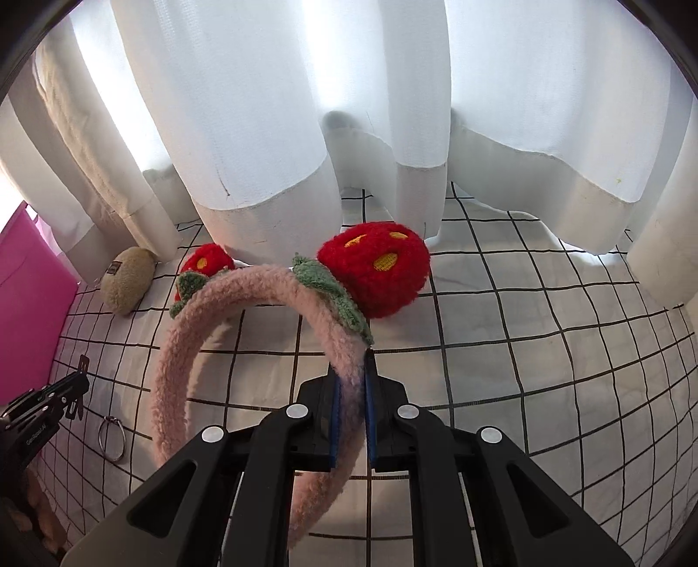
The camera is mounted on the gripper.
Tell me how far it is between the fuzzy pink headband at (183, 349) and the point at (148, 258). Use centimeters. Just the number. 15.4
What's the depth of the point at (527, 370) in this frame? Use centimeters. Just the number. 14.0
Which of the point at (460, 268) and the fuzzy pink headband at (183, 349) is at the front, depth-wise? fuzzy pink headband at (183, 349)
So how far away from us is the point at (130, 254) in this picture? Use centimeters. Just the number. 21.1
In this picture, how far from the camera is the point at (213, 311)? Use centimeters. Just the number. 13.9
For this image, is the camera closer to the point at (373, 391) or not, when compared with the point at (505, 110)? Yep.
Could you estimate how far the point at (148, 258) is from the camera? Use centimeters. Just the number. 21.8
